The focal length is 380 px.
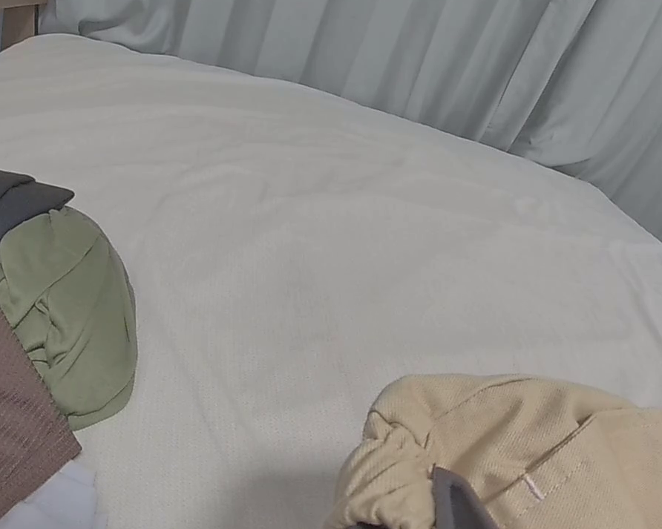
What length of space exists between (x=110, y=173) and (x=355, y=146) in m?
0.426

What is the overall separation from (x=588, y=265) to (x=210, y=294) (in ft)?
1.858

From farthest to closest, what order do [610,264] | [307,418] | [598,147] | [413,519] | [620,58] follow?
[598,147], [620,58], [610,264], [307,418], [413,519]

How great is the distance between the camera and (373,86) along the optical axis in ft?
3.588

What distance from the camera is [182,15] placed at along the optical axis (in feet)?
3.002

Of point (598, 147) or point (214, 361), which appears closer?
point (214, 361)

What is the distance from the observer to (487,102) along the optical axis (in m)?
1.149

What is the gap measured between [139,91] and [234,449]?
25.07 inches

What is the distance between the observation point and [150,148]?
0.446m

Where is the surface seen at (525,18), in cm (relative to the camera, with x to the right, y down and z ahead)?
(56.9, -78.4, 97.8)

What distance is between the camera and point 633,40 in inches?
37.79

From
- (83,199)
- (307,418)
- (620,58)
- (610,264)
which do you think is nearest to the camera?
(307,418)

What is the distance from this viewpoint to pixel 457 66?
108.6 cm

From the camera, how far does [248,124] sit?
61.6cm

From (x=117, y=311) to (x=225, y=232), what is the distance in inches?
5.64

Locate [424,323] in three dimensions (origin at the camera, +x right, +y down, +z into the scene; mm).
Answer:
(77, 50, 314)

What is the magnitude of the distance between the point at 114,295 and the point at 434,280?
27.8 centimetres

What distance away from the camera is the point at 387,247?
40.3cm

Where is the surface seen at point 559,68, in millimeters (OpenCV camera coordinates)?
(773, -707, 1107)

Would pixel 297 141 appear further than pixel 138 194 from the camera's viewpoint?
Yes

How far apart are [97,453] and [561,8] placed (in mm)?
1403

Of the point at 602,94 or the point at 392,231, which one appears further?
the point at 602,94

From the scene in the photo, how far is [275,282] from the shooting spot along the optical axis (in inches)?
12.32
